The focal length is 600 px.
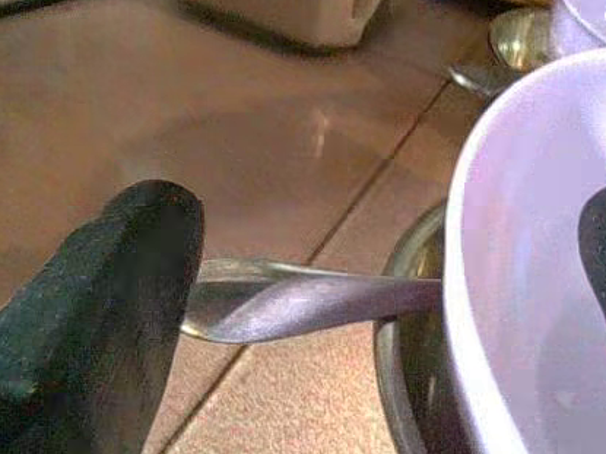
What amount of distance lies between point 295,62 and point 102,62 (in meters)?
0.09

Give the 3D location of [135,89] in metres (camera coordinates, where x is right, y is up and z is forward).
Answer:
(-0.071, 0.058, 0.252)

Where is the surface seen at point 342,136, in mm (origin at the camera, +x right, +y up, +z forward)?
(17, 39, 250)

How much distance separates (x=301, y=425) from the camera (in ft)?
0.50

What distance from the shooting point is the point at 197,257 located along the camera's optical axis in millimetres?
102

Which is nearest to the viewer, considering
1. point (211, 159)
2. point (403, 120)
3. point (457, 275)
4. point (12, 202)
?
point (457, 275)

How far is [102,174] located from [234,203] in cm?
4.7

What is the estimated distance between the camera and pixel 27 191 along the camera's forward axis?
0.20 meters

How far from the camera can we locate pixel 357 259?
0.651 ft

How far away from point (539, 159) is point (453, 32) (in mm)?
232

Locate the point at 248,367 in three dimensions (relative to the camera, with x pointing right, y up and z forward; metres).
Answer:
(-0.014, -0.037, 0.163)

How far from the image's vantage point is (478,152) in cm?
11.1

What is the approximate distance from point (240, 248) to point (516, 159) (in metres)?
0.10

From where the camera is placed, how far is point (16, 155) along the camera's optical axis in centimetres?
21.2

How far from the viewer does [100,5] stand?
303 mm

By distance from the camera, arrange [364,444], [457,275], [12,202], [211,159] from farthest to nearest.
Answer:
[211,159] → [12,202] → [364,444] → [457,275]

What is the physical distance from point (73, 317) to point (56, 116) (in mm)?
186

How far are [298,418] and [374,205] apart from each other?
91 mm

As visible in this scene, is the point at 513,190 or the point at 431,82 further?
the point at 431,82

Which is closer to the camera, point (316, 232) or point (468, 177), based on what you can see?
point (468, 177)

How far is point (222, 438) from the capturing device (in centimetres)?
14.8

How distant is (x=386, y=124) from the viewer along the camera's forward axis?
261 millimetres

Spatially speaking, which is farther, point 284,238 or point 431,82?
point 431,82
